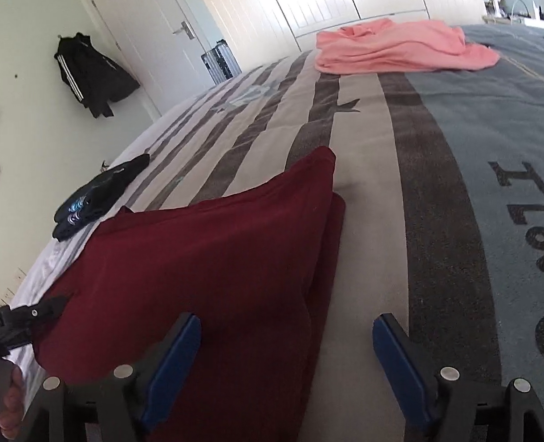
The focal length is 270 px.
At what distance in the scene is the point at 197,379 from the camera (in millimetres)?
109

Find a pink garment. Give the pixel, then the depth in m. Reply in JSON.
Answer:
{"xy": [396, 46], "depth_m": 0.362}

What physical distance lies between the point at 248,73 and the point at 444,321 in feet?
3.299

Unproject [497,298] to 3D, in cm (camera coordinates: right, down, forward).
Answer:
(10.1, 3.2, 8.9)

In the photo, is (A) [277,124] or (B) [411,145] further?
(A) [277,124]

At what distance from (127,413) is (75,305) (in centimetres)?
19.3

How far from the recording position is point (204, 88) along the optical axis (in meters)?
2.237

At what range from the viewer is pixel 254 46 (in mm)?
1427

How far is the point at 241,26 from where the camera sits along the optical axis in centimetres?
134.6

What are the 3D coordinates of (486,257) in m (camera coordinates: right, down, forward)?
(0.105, 0.015, 0.104)

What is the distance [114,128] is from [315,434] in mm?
2659

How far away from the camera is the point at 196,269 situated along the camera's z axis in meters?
0.157

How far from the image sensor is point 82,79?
1629 mm

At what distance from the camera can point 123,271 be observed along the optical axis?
0.623 feet

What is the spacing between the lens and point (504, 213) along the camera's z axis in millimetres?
113

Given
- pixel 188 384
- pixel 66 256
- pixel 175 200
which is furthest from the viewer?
pixel 66 256

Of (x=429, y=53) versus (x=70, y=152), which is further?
(x=70, y=152)

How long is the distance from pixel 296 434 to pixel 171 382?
5.7 centimetres
